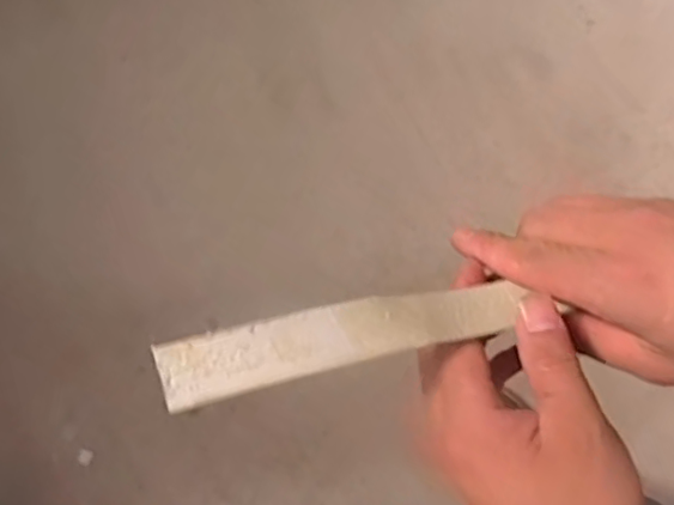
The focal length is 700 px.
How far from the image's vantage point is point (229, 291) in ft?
4.307

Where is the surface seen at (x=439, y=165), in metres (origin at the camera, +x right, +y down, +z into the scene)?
(0.193, -0.163, 1.309)

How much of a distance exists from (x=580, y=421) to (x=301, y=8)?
3.915 ft

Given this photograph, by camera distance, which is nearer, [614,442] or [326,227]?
[614,442]

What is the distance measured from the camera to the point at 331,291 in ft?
4.347

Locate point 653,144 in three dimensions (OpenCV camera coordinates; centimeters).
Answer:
(57.7, -19.8, 125.7)

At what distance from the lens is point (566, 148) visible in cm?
127.4

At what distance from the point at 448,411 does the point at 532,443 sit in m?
0.035

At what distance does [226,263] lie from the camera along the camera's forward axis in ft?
4.320

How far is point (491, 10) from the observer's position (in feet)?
4.355

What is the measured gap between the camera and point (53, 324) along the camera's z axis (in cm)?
123.4

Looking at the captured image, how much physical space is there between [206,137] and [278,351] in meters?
1.110

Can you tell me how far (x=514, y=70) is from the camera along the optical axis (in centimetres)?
129.5

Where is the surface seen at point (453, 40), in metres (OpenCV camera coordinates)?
(0.218, -0.399, 1.312)

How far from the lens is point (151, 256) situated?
4.253ft

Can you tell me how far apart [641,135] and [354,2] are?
1.943 ft

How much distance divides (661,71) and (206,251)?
35.68 inches

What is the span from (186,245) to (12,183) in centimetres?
31.4

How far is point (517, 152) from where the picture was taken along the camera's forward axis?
128.5 cm
